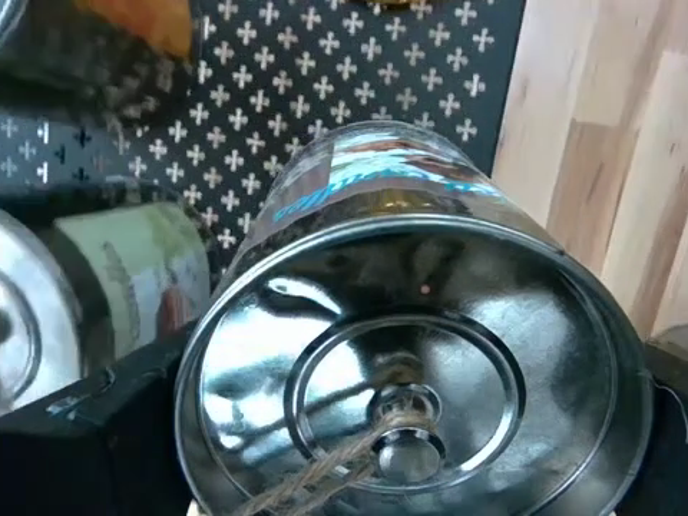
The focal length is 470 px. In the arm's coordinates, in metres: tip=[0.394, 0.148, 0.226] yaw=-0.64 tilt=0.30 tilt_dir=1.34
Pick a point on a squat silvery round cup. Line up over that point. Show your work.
Squat silvery round cup: pixel (412, 357)
Spot straight below the gripper: (392, 344)
Error right in the picture ≈ 0.005 m
Error up in the picture ≈ 0.007 m (measured in the arm's xy plane; from this camera angle, the point appears below the landing spot)
Picture right, in the arm's axes = (cos(yaw), sin(yaw)) = (cos(-0.64), sin(-0.64)) = (0.802, -0.597)
Picture up, in the arm's axes = (-sin(yaw), cos(yaw)) = (0.597, 0.802)
Move = error right × picture right + error up × picture up = 0.005 × (0.802, -0.597) + 0.007 × (0.597, 0.802) = (0.008, 0.003) m
New position = tip + move = (0.394, 0.148) + (0.008, 0.003) = (0.402, 0.151) m
Distance to move = √(0.008² + 0.003²) = 0.009 m
Lined up before moving (within 0.02 m)? 0.009 < 0.02, so yes
